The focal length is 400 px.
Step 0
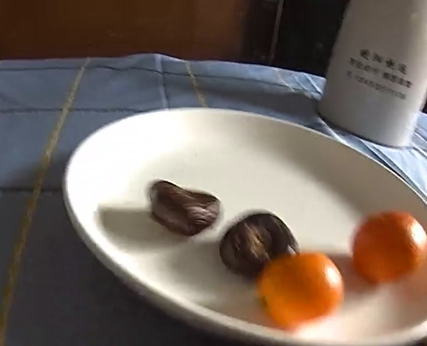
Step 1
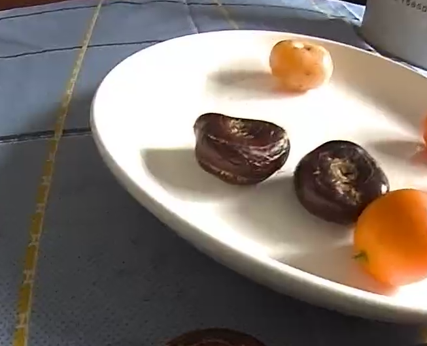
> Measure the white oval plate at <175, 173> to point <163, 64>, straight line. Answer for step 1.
Straight line: 0.094 m.
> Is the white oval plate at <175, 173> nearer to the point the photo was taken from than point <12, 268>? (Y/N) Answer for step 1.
N.
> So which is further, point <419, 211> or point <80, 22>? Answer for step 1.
Point <80, 22>, by depth.
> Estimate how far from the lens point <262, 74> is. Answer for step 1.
It's about 0.287 m away.
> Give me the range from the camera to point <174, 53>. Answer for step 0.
1.186 m from the camera.
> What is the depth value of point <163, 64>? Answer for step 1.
0.245 m.
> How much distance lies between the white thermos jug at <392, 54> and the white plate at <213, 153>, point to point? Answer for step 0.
It comes to 0.280 m.
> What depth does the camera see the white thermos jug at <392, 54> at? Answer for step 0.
It's about 0.449 m away.
